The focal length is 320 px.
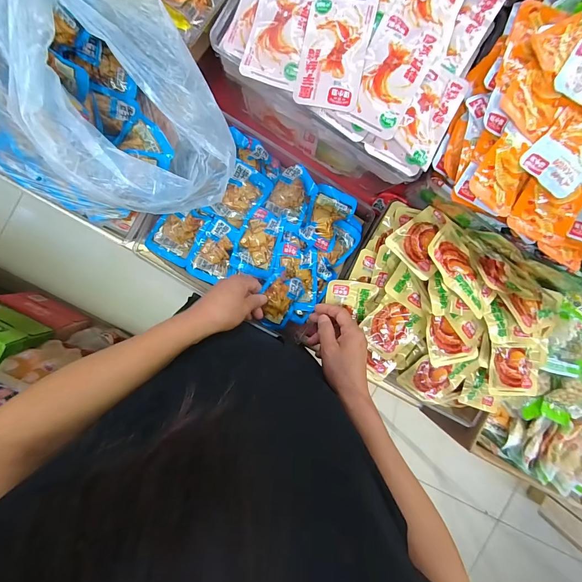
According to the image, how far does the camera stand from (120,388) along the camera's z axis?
0.324 m

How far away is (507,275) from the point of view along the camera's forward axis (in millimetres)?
429

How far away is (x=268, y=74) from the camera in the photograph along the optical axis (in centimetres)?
36.3

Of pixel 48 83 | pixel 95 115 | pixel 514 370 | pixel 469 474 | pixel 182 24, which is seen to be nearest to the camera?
pixel 48 83

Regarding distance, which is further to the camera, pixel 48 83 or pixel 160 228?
pixel 160 228

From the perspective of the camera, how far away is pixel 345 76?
35.8cm

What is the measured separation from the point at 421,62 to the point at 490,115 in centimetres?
9.9

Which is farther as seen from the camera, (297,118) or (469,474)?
(469,474)

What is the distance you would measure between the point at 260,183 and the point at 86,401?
1.163 feet

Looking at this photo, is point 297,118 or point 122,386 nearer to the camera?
point 122,386

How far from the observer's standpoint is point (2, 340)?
854 millimetres

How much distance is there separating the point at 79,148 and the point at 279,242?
276mm

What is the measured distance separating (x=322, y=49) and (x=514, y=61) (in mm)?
217

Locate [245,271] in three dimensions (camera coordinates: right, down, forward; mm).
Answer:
(-73, -32, 502)

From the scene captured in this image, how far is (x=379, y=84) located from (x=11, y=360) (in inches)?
42.59

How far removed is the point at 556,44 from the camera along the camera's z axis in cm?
35.1

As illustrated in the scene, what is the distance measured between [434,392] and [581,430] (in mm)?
279

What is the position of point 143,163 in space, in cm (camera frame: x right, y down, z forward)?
(-17.6, -15.2, 37.0)

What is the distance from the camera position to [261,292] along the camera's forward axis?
48.5cm

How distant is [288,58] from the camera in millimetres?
361

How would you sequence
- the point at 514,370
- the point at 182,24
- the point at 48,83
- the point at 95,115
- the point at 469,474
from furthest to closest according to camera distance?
1. the point at 469,474
2. the point at 514,370
3. the point at 95,115
4. the point at 182,24
5. the point at 48,83

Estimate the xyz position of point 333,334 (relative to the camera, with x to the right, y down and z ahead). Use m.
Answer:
(0.056, 0.057, 0.424)

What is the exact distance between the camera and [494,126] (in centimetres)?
36.7
